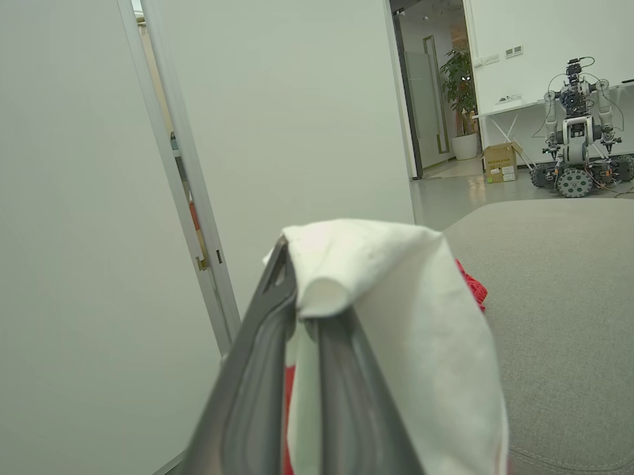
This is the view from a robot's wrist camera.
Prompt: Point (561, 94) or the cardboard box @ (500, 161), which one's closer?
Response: It looks like point (561, 94) is nearer.

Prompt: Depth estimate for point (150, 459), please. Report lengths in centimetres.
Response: Close to 68.6 centimetres.

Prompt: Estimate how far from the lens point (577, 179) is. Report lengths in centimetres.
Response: It's about 237.0 centimetres away.

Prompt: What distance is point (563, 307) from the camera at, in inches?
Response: Roughly 20.9 inches.

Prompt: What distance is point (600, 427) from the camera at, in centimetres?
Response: It's 35.1 centimetres away.

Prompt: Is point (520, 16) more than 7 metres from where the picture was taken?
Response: no

